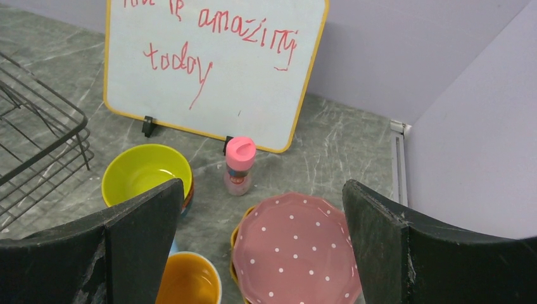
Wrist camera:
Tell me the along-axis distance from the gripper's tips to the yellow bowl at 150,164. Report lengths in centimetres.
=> 16.8 cm.
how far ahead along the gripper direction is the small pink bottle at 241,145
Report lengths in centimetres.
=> Roughly 16.8 cm.
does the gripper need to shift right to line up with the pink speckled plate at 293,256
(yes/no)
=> yes
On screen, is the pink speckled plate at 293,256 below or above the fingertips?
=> The pink speckled plate at 293,256 appears below the fingertips in the image.
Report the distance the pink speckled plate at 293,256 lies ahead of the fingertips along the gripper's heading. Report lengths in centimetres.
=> Around 6.3 cm to go.
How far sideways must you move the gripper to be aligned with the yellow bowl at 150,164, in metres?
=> Something like 0.181 m left.
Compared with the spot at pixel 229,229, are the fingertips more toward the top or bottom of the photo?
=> The fingertips are nearer the top of the photo than the spot at pixel 229,229.
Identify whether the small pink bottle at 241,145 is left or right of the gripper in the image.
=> My answer: left.
